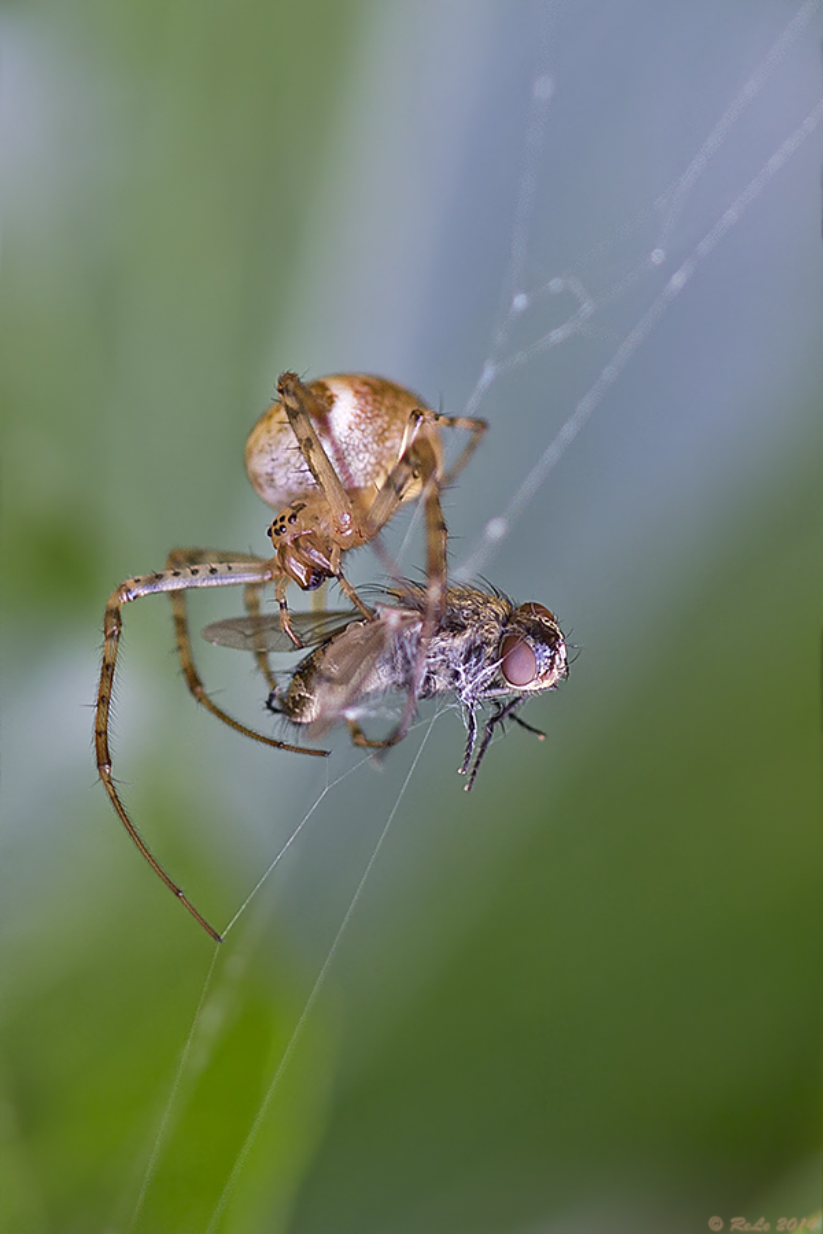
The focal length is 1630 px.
Query: Please report the distance between the lens and the spider at pixel <313, 529>.
A) 36 millimetres
B) 19 millimetres
Result: A) 36 millimetres
